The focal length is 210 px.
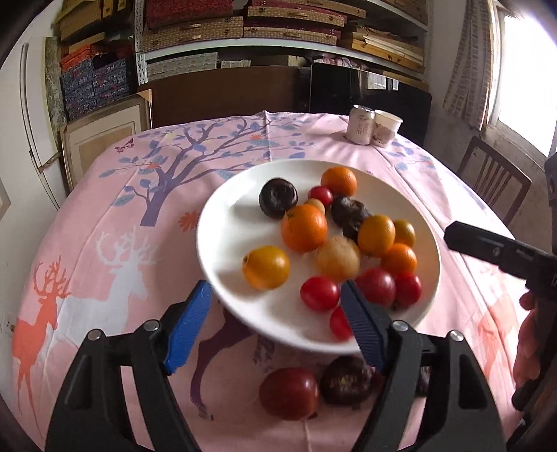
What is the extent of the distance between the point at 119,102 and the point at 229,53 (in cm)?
66.5

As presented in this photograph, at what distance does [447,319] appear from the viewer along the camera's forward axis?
15.8cm

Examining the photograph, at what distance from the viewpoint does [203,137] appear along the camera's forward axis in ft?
1.463

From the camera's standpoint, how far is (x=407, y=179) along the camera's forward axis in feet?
1.164

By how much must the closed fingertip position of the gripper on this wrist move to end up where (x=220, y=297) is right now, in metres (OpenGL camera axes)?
(-0.039, -0.014, -0.013)

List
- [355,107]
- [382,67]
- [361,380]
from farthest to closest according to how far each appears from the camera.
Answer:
[382,67]
[355,107]
[361,380]

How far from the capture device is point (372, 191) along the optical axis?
27.4cm

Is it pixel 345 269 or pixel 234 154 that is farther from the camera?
pixel 234 154

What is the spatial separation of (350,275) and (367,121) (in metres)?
0.409

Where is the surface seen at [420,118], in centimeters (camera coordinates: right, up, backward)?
(103.9, 79.2, -112.2)

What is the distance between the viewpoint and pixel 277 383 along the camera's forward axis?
10.3 cm

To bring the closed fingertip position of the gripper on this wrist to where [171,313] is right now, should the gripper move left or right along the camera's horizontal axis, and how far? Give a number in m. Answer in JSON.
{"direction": "left", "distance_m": 0.046}

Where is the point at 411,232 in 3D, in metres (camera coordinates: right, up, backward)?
(0.146, -0.003, -0.197)

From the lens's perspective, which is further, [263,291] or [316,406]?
[263,291]

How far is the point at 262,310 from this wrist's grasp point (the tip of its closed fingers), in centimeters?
4.3

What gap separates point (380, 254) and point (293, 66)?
121.1 cm

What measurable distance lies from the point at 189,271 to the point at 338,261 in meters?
0.141

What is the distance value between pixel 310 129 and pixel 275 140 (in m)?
0.125

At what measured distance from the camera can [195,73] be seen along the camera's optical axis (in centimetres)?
84.9

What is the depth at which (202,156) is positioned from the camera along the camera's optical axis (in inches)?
14.62

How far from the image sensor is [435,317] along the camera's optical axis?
0.533ft

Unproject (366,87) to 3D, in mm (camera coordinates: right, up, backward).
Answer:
(531, 831, -976)

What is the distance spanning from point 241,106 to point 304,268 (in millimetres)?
1095

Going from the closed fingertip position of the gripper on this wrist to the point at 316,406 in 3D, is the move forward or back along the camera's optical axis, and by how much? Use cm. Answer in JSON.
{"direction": "back", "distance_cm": 2.8}

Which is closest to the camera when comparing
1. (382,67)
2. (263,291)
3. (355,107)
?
(263,291)

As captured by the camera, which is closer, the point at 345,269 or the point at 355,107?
the point at 345,269

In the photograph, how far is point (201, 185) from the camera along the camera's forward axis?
0.300m
